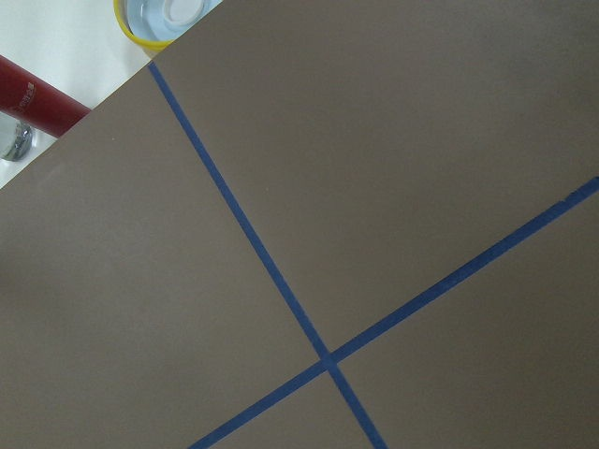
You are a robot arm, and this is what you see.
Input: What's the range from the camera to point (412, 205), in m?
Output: Looks like 0.385 metres.
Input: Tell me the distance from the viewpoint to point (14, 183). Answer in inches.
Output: The camera is 21.5 inches from point (14, 183).
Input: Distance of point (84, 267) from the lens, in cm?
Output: Roughly 48.6 centimetres.
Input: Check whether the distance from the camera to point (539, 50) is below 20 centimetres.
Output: nope
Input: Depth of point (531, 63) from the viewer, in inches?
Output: It's about 14.8 inches away.
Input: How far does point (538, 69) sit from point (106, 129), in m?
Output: ~0.459 metres
